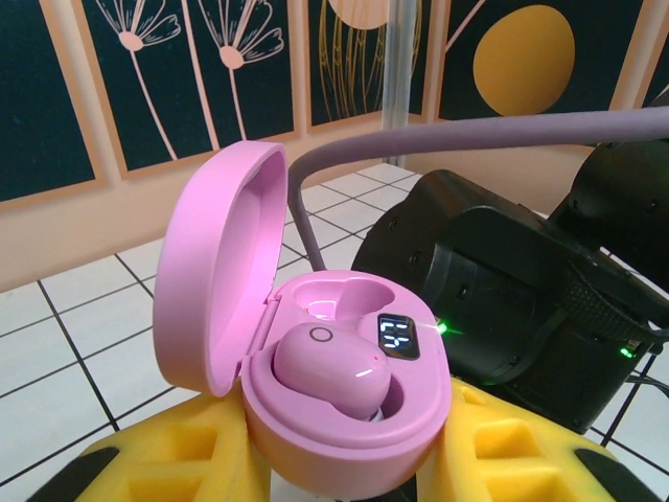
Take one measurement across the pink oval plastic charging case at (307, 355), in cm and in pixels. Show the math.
Actual size ≈ 5.7 cm
Endpoints: (176, 209), (413, 472)
Apparent size = √((413 - 176)² + (472 - 209)²) = 354 px
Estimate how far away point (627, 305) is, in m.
0.143
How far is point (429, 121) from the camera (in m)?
0.890
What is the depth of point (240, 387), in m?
0.078
